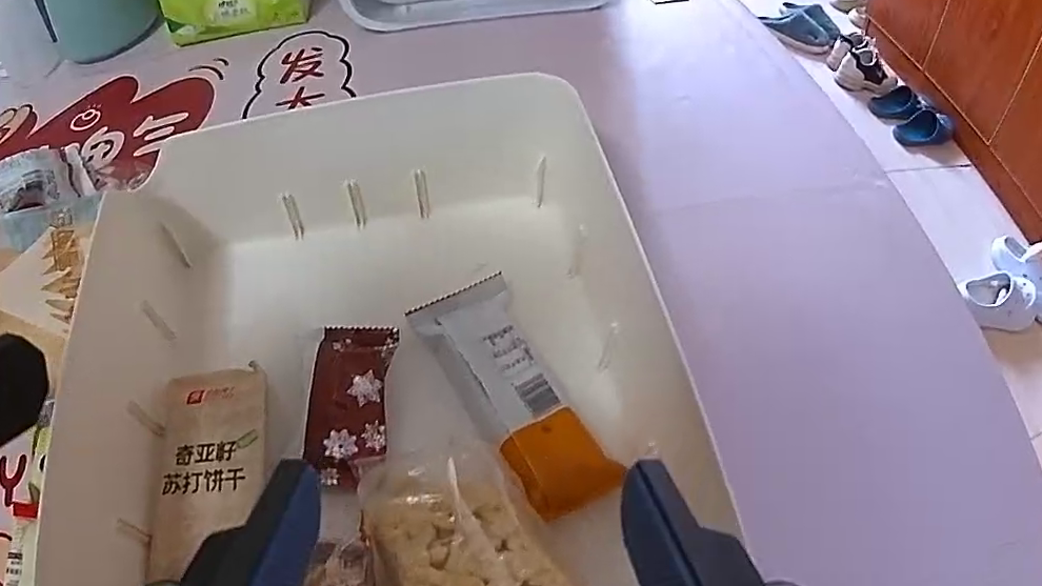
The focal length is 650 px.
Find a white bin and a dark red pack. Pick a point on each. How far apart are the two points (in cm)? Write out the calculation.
White bin: at (363, 118), depth ≈ 31.4 cm
Dark red pack: at (353, 402), depth ≈ 28.8 cm
Offset across the image ≈ 13.9 cm
Depth offset = 31.4 - 28.8 = 2.6 cm
Total distance = √(offset across the image² + depth offset²) = √(13.9² + 2.6²) = 14.1 cm
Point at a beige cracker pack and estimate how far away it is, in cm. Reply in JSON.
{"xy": [211, 465], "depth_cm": 27.1}
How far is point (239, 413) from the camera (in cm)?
28.5
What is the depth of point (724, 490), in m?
0.184
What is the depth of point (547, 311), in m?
0.329
